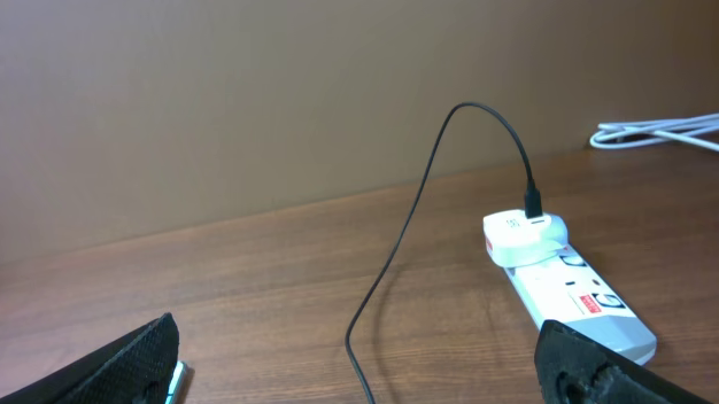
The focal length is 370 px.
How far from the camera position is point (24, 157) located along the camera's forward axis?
0.638m

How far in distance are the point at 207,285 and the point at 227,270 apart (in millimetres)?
34

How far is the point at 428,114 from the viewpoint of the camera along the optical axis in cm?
58.3

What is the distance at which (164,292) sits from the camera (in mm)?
503

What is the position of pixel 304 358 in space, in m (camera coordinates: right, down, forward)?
(-0.050, 0.143, 0.339)

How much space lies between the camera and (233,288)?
471 mm

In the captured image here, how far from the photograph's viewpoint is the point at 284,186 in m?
0.647

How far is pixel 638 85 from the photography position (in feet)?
1.813

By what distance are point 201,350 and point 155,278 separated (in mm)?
218

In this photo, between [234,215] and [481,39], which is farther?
[234,215]

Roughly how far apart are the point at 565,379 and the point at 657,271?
333 mm

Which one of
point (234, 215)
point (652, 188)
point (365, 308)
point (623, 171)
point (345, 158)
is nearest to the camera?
point (365, 308)

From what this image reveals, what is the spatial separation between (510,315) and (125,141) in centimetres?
63.4

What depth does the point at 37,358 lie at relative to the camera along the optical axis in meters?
0.435

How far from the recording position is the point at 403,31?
53.1cm

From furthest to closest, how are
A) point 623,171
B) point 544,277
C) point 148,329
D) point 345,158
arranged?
point 345,158
point 623,171
point 544,277
point 148,329

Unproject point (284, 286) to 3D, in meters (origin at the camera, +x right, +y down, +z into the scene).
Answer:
(-0.090, 0.102, 0.447)

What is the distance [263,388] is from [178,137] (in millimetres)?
452

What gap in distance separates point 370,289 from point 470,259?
114mm

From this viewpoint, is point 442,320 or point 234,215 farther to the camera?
point 234,215

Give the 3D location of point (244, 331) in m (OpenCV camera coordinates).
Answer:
(-0.123, 0.137, 0.393)

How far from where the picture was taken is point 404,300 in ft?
1.236
